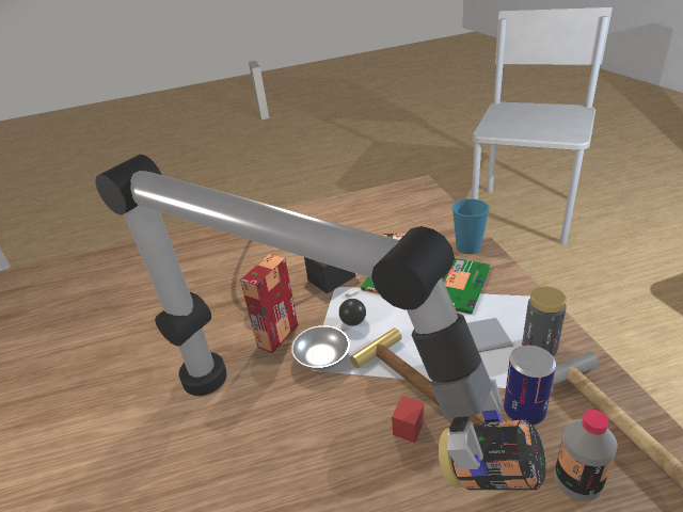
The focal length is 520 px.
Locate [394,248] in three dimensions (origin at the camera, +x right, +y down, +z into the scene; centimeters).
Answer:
(5.7, -0.9, 57.2)

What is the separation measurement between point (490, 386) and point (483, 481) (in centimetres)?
10.4

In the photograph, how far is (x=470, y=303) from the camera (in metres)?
1.091

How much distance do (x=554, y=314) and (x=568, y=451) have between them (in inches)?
9.98

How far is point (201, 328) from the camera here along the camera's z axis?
2.995ft

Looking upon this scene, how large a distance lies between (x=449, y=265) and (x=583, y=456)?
33.9 centimetres

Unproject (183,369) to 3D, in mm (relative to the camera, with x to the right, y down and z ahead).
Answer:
(-301, 216, 973)

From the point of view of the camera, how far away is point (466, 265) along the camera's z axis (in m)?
1.199

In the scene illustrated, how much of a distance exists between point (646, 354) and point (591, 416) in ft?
4.023

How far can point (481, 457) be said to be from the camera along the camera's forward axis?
0.569 metres

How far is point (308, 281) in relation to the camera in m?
1.215

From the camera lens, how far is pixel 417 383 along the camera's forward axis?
3.006 ft

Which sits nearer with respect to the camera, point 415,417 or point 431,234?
point 431,234

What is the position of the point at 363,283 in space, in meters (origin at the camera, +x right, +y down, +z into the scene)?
(0.049, 0.062, 1.179)

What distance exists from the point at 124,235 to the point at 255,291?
1998mm

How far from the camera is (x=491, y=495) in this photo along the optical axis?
2.506 ft

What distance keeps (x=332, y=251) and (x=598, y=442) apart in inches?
17.08

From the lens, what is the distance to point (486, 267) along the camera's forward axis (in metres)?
1.186

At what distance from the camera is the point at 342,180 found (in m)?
2.943
